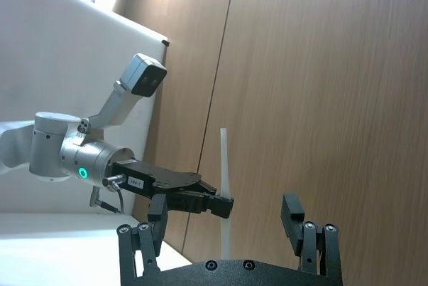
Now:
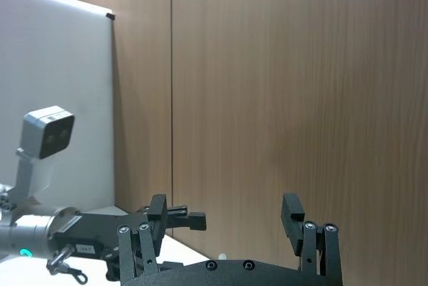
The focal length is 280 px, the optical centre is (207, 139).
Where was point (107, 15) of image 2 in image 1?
[163, 41]
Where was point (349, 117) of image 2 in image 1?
[373, 157]
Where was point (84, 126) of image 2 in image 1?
[121, 134]
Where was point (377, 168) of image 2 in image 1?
[396, 209]
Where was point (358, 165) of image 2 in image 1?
[377, 203]
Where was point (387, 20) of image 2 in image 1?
[418, 74]
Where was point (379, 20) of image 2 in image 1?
[411, 72]
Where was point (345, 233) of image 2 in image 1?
[356, 270]
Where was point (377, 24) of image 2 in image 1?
[409, 76]
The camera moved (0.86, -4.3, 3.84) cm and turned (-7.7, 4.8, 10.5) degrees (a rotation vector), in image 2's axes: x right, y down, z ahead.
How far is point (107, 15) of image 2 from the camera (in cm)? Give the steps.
In image 1: (163, 41)
Lens distortion: small
With the camera's turn undone = (163, 41) rotated by (7.7, -4.8, -10.5) degrees = (113, 7)
Disparity in y = 7 - 15 = -8 px, too small to triangulate
Depth: about 94.6 cm
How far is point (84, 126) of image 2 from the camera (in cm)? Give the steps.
In image 1: (121, 134)
Lens distortion: small
With the camera's turn undone = (121, 134) rotated by (7.7, -4.8, -10.5) degrees = (91, 114)
Disparity in y = 114 - 126 = -12 px
Pixels from centre = 114 - 139 = -25 px
Depth = (focal length * move down - pixels from centre * move ahead) / disparity = (280 * (-4.3) - (-25) * 3.84) / (-12) = (-1204 - (-96)) / (-12) = -1108 / (-12) = 92.3 cm
